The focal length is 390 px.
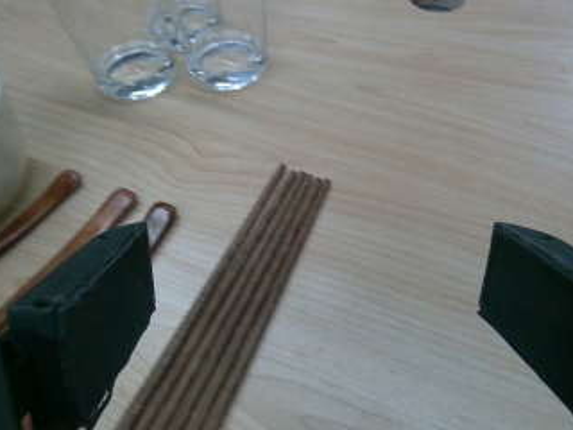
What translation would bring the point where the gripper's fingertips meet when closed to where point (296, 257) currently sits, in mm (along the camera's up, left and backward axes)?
(-16, 2, -93)

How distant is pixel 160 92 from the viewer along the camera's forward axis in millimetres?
302

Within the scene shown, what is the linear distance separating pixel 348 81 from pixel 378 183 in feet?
0.343

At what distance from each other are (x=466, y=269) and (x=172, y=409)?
0.153 metres

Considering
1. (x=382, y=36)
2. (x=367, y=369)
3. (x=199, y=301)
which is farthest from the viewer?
(x=382, y=36)

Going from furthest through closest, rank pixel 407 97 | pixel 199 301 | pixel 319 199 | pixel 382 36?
1. pixel 382 36
2. pixel 407 97
3. pixel 319 199
4. pixel 199 301

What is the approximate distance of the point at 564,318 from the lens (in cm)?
7.1

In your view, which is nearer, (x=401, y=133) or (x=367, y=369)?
(x=367, y=369)

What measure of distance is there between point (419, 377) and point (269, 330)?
0.070 m

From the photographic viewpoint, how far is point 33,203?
232mm

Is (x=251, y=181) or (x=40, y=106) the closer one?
(x=251, y=181)

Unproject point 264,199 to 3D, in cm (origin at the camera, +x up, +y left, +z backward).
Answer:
(0.9, 1.3, -22.8)

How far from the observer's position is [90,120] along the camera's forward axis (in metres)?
0.285

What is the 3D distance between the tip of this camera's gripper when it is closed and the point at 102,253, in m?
0.057

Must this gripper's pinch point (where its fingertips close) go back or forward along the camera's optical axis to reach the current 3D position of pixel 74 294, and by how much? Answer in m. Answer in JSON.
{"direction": "back", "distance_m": 0.049}

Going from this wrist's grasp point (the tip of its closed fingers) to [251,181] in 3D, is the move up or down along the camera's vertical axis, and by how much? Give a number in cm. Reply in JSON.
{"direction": "up", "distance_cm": 2.7}

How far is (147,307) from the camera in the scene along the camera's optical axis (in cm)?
8.8

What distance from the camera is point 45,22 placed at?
38.2 centimetres

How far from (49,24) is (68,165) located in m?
0.217

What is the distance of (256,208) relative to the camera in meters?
0.224

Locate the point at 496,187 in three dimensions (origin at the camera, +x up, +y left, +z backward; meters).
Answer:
(0.016, -0.123, -0.229)

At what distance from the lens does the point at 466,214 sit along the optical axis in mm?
218

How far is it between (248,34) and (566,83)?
234 millimetres

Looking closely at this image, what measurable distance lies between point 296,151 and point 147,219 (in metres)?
0.102

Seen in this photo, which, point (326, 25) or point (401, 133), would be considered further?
point (326, 25)

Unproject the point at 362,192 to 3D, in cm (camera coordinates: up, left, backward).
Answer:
(1.3, -4.5, -23.1)

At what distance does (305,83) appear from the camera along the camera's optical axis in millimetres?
298
